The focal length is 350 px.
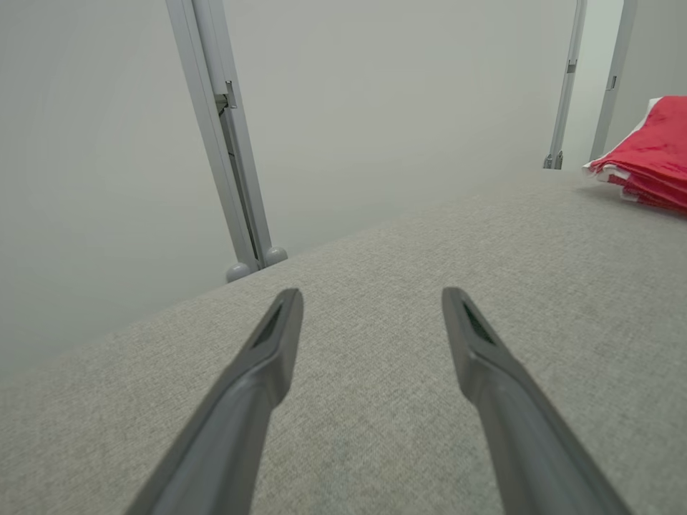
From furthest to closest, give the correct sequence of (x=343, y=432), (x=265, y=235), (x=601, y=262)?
(x=265, y=235) > (x=601, y=262) > (x=343, y=432)

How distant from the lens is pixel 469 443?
0.137 meters

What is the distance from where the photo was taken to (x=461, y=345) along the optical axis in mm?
83

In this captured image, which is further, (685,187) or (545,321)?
(685,187)

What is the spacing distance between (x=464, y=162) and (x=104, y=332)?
0.807 meters

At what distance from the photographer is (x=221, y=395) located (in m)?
0.067

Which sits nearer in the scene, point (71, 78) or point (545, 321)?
point (545, 321)

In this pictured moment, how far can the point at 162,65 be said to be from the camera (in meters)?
0.454

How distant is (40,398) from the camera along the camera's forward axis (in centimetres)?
20.5

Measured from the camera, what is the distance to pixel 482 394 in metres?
0.074

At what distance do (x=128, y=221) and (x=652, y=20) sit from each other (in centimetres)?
123.8

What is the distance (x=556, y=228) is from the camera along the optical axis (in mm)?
310

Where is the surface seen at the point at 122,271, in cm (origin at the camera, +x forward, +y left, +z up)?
(50.1, 29.6, -1.9)

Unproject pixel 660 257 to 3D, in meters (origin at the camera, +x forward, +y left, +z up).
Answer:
(0.244, -0.247, 0.000)

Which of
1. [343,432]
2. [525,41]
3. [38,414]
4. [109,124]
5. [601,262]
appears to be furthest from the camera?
[525,41]

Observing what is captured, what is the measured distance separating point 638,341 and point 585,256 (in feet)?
0.331

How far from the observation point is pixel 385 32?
24.47 inches

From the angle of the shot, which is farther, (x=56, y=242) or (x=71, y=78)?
(x=56, y=242)

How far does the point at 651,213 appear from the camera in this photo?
1.054 ft

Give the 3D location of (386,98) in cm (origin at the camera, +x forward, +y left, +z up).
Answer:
(67.2, -8.4, 30.1)

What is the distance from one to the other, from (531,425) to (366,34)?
0.680 m

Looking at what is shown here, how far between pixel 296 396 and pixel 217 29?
1.634ft

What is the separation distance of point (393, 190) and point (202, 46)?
42.6cm
